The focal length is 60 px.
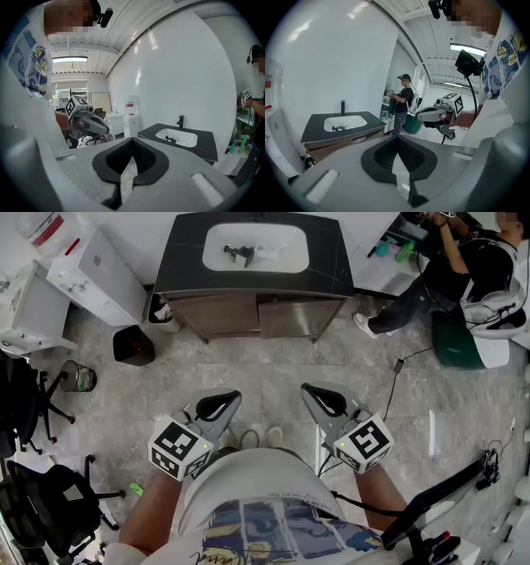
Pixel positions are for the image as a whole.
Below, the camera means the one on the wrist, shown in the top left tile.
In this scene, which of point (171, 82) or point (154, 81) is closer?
point (171, 82)

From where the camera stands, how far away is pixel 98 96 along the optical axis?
8.935ft

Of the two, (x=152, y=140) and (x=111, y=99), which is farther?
(x=111, y=99)

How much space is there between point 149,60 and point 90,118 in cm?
125.2

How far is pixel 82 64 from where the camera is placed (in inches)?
70.63

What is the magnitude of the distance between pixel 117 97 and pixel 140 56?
153.4cm

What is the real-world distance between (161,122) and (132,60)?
1.511 meters

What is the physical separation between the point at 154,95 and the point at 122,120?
4.268 ft

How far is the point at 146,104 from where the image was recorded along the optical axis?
1.167 metres

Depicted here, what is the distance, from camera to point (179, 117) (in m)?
0.647

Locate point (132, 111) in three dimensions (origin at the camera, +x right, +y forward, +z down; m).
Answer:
(0.006, 1.290, 0.101)

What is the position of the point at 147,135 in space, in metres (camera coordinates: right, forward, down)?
(0.161, 0.657, 0.330)

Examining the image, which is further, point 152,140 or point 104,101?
point 104,101

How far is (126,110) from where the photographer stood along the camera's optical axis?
1307mm

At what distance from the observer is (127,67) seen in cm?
151.2

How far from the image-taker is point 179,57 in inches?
23.46

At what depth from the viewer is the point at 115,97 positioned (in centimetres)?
240.9

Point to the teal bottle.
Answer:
(233,147)
